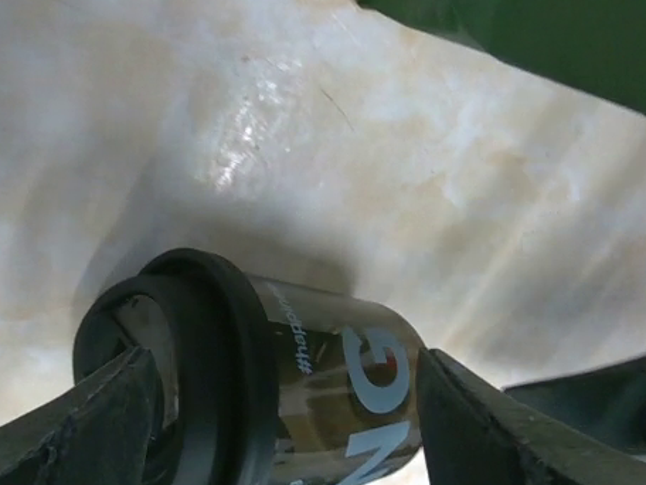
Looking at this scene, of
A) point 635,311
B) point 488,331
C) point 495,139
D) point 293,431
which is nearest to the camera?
point 293,431

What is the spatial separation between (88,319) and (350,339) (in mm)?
79

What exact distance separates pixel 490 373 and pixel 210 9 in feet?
0.75

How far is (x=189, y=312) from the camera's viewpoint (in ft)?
0.51

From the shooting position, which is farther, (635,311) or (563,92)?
(635,311)

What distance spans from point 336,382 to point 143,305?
5.8 cm

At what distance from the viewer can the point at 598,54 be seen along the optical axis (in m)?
0.13

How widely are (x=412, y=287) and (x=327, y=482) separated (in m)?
0.11

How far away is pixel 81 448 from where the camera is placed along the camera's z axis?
0.09 meters

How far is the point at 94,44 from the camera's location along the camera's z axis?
170mm

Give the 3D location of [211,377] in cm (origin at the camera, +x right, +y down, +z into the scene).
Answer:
(-2.8, 3.4, 15.0)

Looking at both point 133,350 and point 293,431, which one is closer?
point 133,350

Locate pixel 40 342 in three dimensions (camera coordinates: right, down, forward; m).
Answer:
(-0.097, 0.034, 0.201)

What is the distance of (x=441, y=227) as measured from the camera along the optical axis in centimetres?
25.7

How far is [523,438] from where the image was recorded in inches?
3.49

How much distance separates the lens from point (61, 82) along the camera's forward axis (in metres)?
0.17

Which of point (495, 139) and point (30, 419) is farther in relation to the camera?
point (495, 139)

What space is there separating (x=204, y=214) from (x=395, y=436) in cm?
9.6

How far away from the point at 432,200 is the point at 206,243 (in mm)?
93

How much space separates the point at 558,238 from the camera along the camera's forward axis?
0.960 ft

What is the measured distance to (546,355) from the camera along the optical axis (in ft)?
1.09

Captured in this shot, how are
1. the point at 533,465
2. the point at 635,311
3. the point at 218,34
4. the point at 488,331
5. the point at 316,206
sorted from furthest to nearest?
the point at 635,311
the point at 488,331
the point at 316,206
the point at 218,34
the point at 533,465

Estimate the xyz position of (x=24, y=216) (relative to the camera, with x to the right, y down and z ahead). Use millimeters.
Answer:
(-91, -8, 182)
